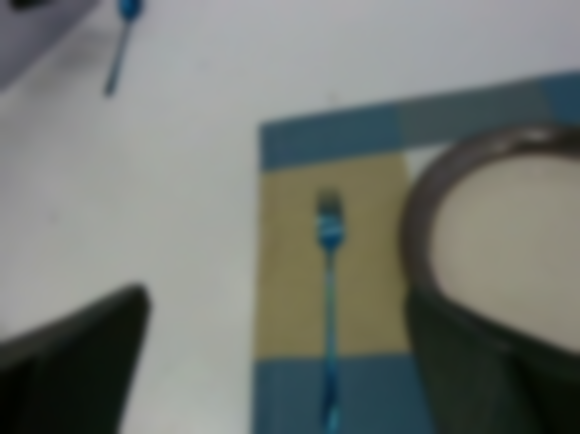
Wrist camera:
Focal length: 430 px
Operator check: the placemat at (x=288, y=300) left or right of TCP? Right
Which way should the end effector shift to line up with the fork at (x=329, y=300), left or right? Right
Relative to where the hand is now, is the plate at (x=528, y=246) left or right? Right
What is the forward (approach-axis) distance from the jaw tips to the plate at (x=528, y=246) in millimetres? ~139 millimetres
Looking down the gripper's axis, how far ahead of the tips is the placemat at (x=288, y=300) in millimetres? ~124 millimetres
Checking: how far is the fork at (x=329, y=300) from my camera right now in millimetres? ~373 millimetres
